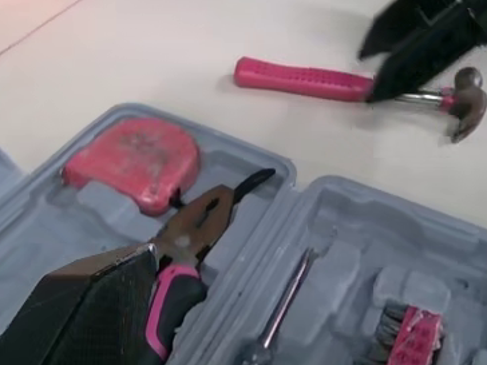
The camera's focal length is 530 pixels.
Can you see whether the screwdriver or the pink tape measure is farther from the camera?
A. the screwdriver
B. the pink tape measure
Answer: B.
I'm curious how wide the pink tape measure is.
A. 6.2cm
B. 4.2cm
Answer: A.
